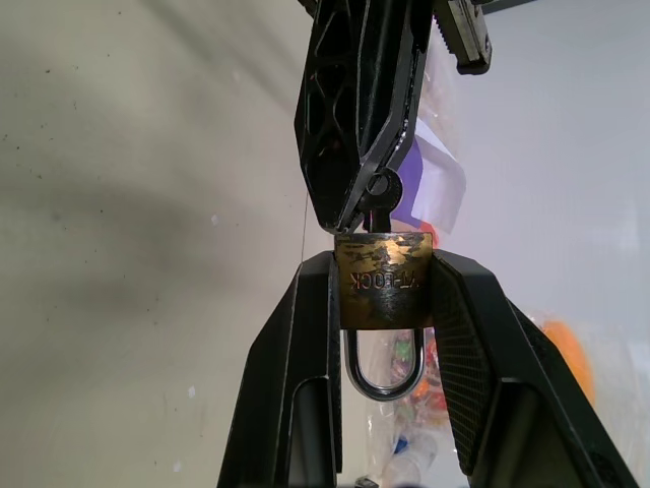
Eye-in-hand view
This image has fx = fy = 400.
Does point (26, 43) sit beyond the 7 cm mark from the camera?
Yes
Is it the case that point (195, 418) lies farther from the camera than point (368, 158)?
Yes
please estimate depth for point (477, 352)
6.4 cm
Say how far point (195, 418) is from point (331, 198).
16.2 cm
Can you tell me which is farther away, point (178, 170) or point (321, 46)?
Point (178, 170)
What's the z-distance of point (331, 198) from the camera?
10.6 cm
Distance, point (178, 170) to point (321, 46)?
13.3 cm
